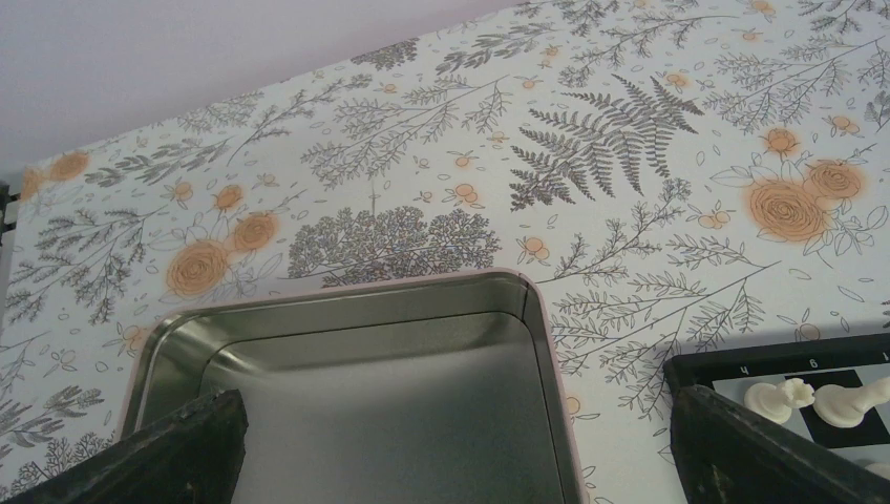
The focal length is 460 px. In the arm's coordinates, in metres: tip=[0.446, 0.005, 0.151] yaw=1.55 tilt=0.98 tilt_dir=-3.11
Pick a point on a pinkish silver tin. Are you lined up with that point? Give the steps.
Pinkish silver tin: at (346, 305)
Where the gripper would land if it went straight down: (479, 476)
Error right in the image ≈ -0.057 m
Error up in the image ≈ 0.068 m
Image right, in the arm's axes = (cos(yaw), sin(yaw)) = (cos(1.55), sin(1.55)) = (0.021, 1.000)
Image up, in the arm's axes = (-sin(yaw), cos(yaw)) = (-1.000, 0.021)
Move = error right * image right + error up * image up = -0.057 * (0.021, 1.000) + 0.068 * (-1.000, 0.021) = (-0.069, -0.056) m
New position = tip + move = (0.446, 0.005) + (-0.069, -0.056) = (0.377, -0.051) m
Length of the move = sqrt((-0.069)^2 + (-0.056)^2) = 0.089 m
Lined up (within 0.02 m)? 0.089 >= 0.02, so no
